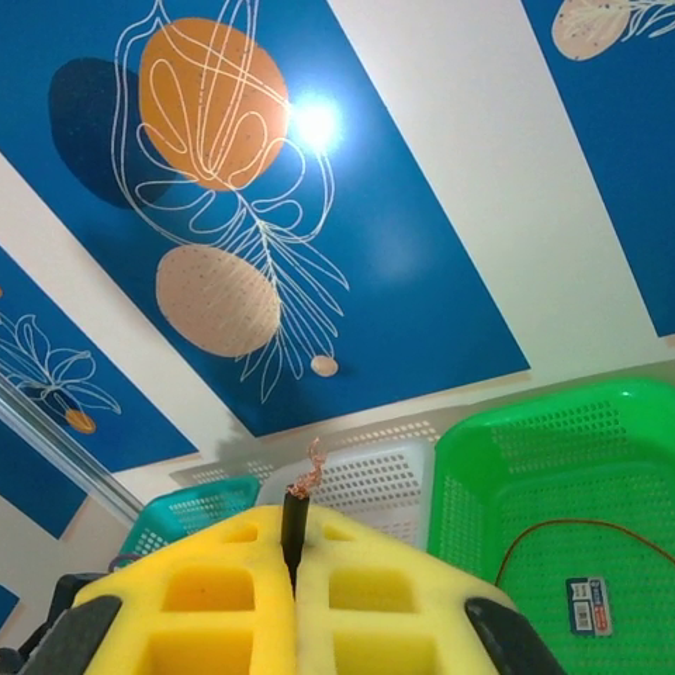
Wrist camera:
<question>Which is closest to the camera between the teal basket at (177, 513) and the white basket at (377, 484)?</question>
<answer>The white basket</answer>
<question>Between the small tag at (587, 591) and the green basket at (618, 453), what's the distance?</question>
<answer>155 mm</answer>
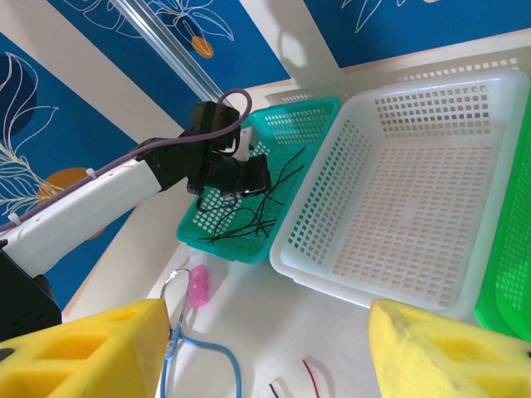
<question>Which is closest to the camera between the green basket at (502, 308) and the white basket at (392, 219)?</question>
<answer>The green basket</answer>
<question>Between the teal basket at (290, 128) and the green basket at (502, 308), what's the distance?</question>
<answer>525 mm</answer>
